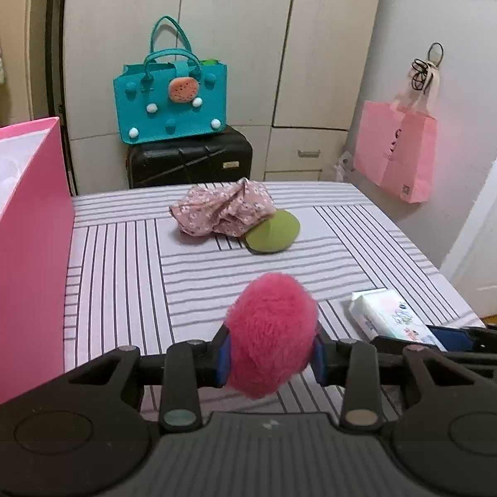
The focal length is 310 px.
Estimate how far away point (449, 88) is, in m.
0.674
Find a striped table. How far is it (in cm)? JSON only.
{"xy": [120, 265], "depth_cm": 24.7}
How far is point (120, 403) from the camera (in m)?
0.061
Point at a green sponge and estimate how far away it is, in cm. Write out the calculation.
Location: (272, 236)
Edge pixels: (251, 252), (297, 218)
Size in pixels = sqrt((297 - 251)**2 + (252 - 218)**2) = 57 px
Actual size ~ 5.4 cm
Distance = focal length * actual size / size in pixels = 310 * 5.4 / 57 = 29.4 cm
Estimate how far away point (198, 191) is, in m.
0.243
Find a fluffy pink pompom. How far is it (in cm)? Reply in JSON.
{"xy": [272, 331], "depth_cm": 12.9}
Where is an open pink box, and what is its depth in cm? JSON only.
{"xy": [12, 265], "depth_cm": 11.3}
